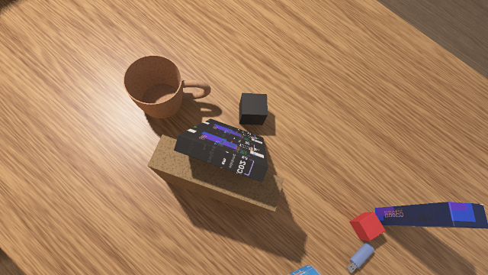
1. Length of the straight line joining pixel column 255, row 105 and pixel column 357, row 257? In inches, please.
9.8 in
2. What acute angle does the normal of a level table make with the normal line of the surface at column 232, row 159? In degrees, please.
28 degrees
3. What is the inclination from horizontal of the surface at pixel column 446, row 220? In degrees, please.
90 degrees
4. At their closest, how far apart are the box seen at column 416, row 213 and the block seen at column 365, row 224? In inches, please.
0.3 in
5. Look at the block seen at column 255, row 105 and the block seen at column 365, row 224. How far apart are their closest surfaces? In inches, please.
7.5 in
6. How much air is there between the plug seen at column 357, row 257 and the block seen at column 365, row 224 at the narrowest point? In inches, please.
0.2 in
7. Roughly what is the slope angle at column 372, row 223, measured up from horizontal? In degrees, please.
0 degrees
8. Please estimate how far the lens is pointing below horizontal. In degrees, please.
70 degrees
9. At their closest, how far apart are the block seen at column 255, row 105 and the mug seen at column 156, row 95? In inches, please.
1.8 in
